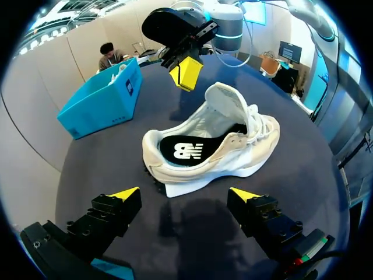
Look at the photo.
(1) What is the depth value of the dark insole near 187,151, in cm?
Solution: 18.5 cm
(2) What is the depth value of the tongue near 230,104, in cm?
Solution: 16.2 cm
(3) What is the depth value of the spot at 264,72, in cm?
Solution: 120.5 cm
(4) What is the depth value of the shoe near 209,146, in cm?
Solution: 20.2 cm
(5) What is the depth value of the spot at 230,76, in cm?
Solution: 48.8 cm
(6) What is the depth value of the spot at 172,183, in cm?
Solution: 18.8 cm
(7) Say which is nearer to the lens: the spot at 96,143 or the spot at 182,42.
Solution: The spot at 182,42
